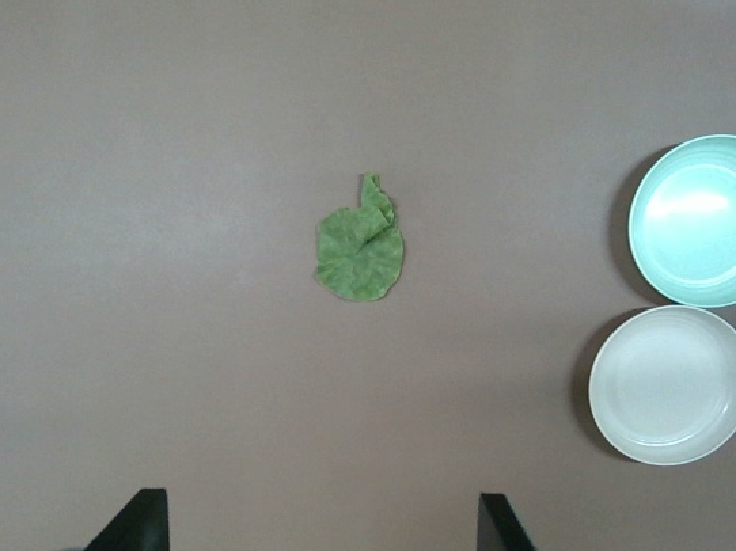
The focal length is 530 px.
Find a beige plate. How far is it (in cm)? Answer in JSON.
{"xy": [672, 383], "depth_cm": 64.1}
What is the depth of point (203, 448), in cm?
66.7
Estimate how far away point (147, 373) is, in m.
0.656
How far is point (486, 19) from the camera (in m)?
0.603
